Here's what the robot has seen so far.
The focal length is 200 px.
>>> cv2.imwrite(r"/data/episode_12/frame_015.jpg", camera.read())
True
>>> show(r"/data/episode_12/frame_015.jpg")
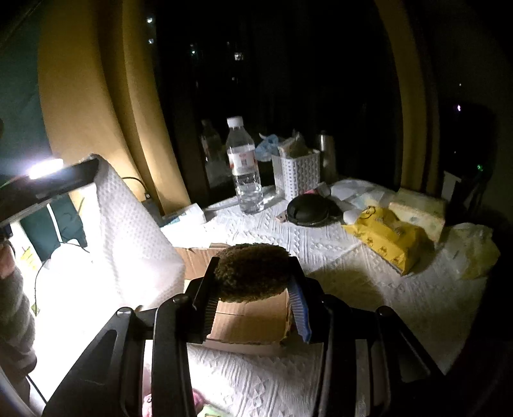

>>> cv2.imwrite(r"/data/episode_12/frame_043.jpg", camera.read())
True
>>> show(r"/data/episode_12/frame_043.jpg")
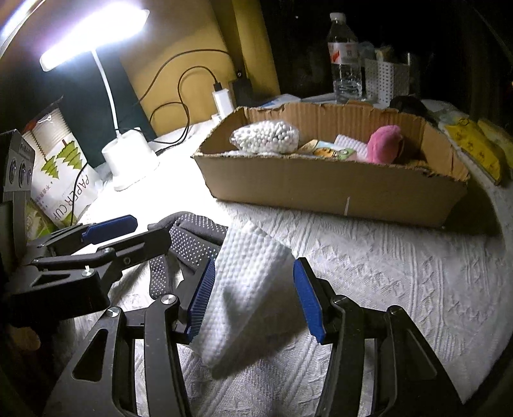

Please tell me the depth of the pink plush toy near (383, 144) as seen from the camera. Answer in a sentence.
The pink plush toy near (383, 144) sits about 0.15 meters away.
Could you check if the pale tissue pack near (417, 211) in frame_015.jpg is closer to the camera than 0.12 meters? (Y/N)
N
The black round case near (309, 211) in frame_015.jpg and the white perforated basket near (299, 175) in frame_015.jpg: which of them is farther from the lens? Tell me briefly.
Probably the white perforated basket.
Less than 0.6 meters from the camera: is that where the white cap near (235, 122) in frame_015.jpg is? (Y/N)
Y
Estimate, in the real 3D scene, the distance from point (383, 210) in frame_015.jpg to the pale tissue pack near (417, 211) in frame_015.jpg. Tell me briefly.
approx 0.07 meters
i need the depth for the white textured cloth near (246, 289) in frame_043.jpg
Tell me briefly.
Depth: 0.12 meters.
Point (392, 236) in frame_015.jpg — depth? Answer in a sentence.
Point (392, 236) in frame_015.jpg sits about 0.25 meters away.
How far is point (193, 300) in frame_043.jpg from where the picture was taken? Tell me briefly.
0.08 meters.
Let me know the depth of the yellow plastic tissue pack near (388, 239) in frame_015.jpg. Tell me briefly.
0.25 meters.
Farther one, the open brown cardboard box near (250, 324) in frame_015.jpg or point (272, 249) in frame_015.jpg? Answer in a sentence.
It's the open brown cardboard box near (250, 324) in frame_015.jpg.
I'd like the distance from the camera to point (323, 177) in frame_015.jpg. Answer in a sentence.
That's 0.51 meters.
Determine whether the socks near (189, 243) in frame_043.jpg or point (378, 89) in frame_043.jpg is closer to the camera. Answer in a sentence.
The socks near (189, 243) in frame_043.jpg is closer.
